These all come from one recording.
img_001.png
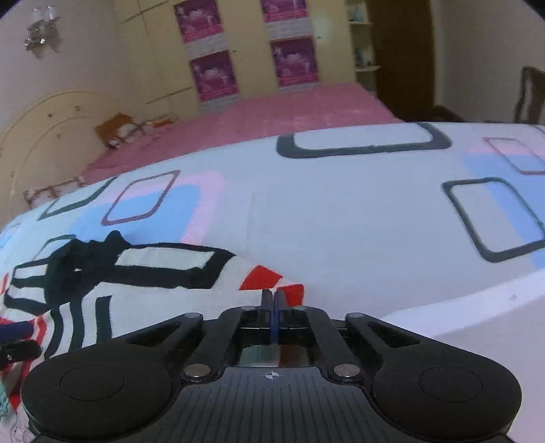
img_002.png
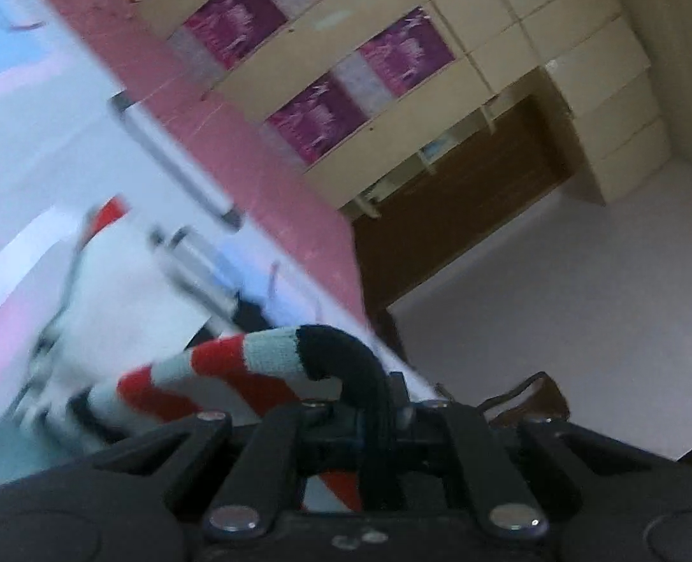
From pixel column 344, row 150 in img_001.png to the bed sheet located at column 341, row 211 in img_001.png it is 0.4 ft.
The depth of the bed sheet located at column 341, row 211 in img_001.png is 0.7 ft.
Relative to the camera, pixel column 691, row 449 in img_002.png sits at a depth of 5.9 ft.
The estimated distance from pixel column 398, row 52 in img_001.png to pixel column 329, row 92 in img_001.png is 5.3 ft.
